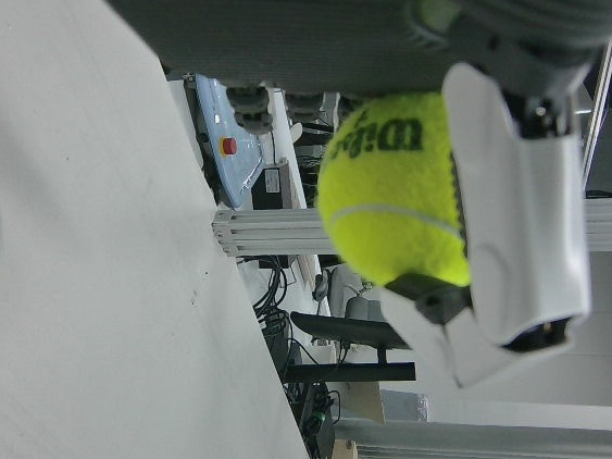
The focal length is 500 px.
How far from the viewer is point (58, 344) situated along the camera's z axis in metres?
0.41

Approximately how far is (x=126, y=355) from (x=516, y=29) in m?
0.50

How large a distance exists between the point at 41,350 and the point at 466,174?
395 millimetres

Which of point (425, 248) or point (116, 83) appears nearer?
point (425, 248)

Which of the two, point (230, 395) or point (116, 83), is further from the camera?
point (230, 395)

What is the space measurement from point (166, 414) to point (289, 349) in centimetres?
63.0

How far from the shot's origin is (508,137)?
0.08 m

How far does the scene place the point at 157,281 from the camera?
21.95 inches

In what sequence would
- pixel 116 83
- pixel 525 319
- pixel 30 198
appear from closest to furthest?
1. pixel 525 319
2. pixel 30 198
3. pixel 116 83

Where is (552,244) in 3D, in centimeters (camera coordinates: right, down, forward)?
(4.1, 0.2, 8.4)

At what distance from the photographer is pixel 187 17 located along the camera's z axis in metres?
0.09

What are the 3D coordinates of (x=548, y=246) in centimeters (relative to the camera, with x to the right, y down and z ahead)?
(4.0, 0.3, 8.4)

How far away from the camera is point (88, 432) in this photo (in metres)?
0.44

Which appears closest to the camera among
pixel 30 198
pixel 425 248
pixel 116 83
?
pixel 425 248

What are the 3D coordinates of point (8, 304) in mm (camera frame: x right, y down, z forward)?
(-212, 53, 358)

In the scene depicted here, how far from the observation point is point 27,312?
0.38 meters

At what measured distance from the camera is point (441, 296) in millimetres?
109

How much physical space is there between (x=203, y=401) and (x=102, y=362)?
244mm

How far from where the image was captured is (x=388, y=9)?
0.272 feet

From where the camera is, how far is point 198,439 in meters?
0.66

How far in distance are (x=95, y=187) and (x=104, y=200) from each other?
0.056ft

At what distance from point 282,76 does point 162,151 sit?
0.50 metres

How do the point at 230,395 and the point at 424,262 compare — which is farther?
the point at 230,395
